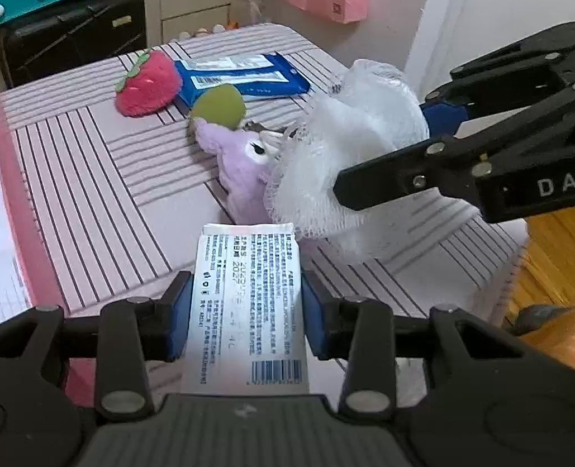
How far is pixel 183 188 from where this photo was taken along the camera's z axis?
303 millimetres

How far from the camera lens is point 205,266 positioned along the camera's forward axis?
0.158m

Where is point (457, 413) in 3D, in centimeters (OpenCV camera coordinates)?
(2.8, 3.0, 5.9)

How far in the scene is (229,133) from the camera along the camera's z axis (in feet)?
0.956

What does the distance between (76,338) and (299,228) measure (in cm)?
11.1

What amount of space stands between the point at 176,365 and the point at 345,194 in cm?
13.6

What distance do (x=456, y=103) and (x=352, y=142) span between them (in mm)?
57

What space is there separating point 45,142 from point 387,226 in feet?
0.942

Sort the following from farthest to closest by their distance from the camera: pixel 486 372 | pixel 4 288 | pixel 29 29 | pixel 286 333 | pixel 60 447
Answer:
1. pixel 29 29
2. pixel 4 288
3. pixel 286 333
4. pixel 486 372
5. pixel 60 447

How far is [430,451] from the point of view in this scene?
0.051 metres

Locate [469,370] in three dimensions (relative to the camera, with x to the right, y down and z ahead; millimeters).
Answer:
(36, 28, 75)

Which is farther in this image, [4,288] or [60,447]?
[4,288]

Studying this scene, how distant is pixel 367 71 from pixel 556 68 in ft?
0.285

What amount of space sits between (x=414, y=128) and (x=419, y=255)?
0.514ft

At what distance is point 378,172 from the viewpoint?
16.0 cm

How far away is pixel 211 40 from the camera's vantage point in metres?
0.442

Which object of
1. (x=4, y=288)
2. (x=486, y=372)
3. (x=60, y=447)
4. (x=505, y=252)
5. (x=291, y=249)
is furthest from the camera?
(x=505, y=252)

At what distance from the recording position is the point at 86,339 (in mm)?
93

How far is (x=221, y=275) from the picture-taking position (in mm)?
155

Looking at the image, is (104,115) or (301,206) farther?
(104,115)

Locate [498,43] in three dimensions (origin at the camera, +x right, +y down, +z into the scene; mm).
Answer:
(644, -535, 1035)

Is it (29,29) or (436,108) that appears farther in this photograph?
(29,29)

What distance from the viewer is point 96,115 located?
0.336 metres
